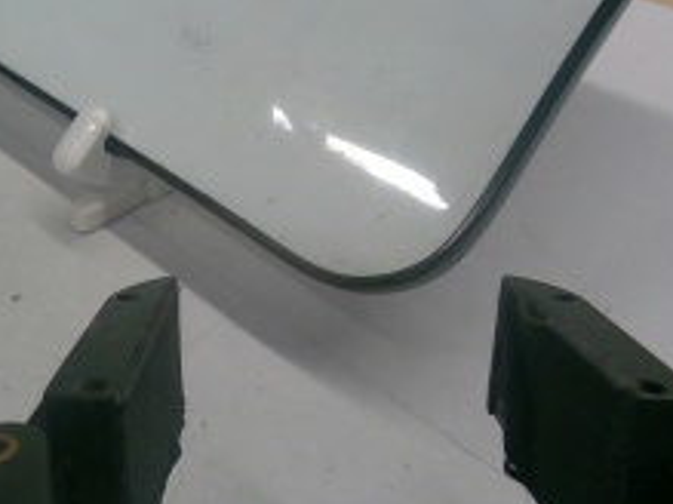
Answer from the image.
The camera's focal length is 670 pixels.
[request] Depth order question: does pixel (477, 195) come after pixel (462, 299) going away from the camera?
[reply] no
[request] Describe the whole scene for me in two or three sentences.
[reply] A glossy, pale panel with a dark edge and a rounded corner sits above a white surface, with bright light reflecting off it near the corner. A small white clip-like piece is at its edge on the left. Two dark gripper fingers come in from the bottom left and bottom right, with nothing held between them.
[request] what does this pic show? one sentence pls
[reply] A wrist or gripper camera view of two dark, open fingers facing the rounded corner of a shiny, pale panel.
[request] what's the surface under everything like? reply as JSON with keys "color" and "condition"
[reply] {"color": "white", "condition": "a few small dark specks and marks"}
